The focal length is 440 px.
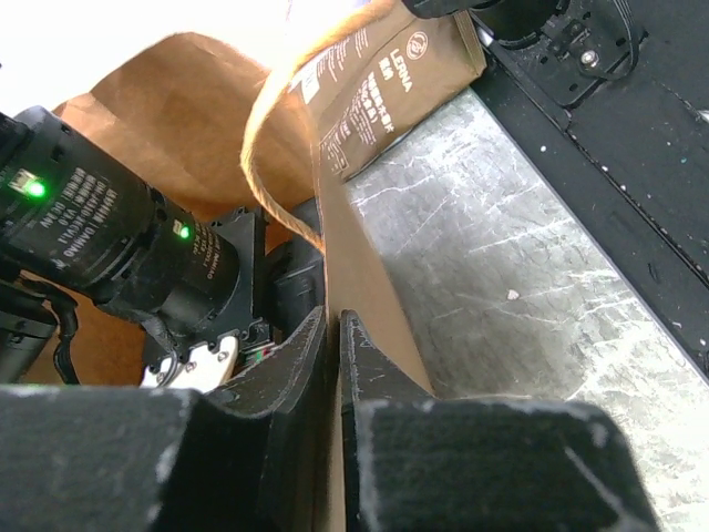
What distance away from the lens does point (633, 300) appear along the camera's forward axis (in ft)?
0.963

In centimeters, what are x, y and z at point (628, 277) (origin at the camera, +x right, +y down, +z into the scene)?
(19.1, 0.6, 29.8)

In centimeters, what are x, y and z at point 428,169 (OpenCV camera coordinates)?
(7.7, -10.2, 44.4)

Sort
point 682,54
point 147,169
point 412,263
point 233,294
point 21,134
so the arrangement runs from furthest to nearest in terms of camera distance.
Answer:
point 412,263 → point 682,54 → point 147,169 → point 233,294 → point 21,134

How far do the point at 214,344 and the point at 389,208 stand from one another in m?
0.308

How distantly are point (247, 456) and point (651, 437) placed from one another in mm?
318

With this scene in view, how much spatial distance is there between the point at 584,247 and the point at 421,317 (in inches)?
6.31

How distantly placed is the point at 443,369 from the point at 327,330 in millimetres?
297

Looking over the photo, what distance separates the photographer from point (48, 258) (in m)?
0.159

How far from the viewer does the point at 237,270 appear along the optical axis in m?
0.220

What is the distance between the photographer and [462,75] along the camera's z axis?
1.331 feet

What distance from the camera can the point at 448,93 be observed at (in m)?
0.418

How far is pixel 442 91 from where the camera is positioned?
16.58 inches

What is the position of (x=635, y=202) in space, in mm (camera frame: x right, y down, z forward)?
(198, -47, 301)

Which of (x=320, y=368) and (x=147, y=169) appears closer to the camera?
(x=320, y=368)

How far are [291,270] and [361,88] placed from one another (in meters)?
0.333

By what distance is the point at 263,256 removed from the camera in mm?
230

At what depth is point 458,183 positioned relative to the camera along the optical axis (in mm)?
414

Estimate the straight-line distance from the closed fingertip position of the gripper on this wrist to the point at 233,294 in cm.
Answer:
8.5

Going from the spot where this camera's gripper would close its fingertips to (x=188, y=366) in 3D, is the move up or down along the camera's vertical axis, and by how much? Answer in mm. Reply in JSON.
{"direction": "down", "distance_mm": 29}

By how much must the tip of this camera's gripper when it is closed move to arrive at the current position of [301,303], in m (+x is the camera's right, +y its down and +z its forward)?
(-0.019, -0.001, 0.066)

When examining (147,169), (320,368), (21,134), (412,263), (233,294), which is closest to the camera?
(320,368)

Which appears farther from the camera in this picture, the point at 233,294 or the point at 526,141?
the point at 526,141

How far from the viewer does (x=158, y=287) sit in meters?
0.188

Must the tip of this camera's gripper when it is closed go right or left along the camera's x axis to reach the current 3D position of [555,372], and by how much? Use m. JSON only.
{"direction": "right", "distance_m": 0.158}

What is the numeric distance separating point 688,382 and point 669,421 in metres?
0.027

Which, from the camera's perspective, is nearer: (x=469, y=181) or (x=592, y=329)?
(x=592, y=329)
